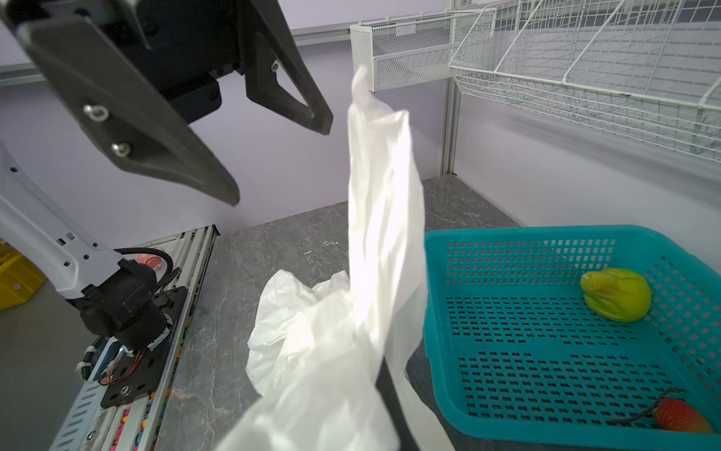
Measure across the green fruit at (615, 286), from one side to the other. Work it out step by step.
True size ≈ 6.9 cm
Opposite edges: (612, 319), (618, 269)
Size in the image = √((618 - 612)² + (319 - 269)²) = 50 px
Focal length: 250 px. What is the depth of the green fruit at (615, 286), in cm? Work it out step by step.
Distance from the camera = focal length × true size / size in the image = 250 × 6.9 / 50 = 34.5 cm
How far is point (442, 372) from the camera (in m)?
0.26
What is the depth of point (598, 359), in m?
0.34
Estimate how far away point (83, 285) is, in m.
0.34
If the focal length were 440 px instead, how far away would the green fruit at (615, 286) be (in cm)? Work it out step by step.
Distance from the camera = focal length × true size / size in the image = 440 × 6.9 / 50 = 60.7 cm
